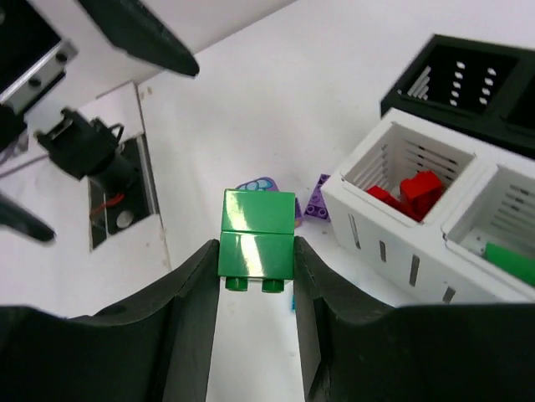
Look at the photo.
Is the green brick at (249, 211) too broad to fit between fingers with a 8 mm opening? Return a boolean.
true

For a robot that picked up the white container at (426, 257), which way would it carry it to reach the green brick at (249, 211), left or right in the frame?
left

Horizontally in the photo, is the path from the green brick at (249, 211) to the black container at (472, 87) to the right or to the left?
right

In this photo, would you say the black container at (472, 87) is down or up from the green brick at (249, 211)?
up

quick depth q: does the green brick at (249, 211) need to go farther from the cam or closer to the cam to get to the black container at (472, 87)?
farther

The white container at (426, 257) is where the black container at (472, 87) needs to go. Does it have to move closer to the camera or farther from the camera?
closer

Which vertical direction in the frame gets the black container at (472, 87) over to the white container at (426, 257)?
down

